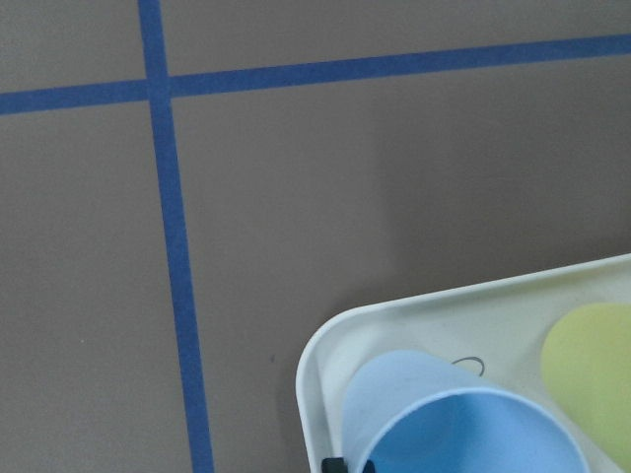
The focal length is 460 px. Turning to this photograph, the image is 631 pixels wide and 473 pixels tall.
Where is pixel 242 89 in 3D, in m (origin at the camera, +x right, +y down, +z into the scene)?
(-0.034, -0.070, 0.213)

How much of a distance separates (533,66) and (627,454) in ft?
0.562

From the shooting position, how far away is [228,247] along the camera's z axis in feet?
0.700

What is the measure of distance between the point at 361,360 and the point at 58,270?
0.146 metres

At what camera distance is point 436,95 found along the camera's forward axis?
8.62 inches

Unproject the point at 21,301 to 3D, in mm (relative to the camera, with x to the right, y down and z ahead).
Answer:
(-134, 28, 208)

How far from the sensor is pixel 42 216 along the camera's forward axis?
20.8 cm

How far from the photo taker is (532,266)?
0.730 feet

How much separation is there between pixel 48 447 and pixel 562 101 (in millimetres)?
292

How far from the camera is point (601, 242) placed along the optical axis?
0.224 m

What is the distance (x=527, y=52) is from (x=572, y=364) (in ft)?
0.480

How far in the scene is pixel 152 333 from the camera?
0.212 m

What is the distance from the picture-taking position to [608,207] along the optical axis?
225mm

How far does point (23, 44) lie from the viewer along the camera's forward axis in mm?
207

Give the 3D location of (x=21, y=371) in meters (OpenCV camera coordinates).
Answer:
(-0.134, 0.061, 0.208)

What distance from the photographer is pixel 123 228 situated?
21.0cm

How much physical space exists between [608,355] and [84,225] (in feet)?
0.741

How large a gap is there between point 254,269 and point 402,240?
71mm
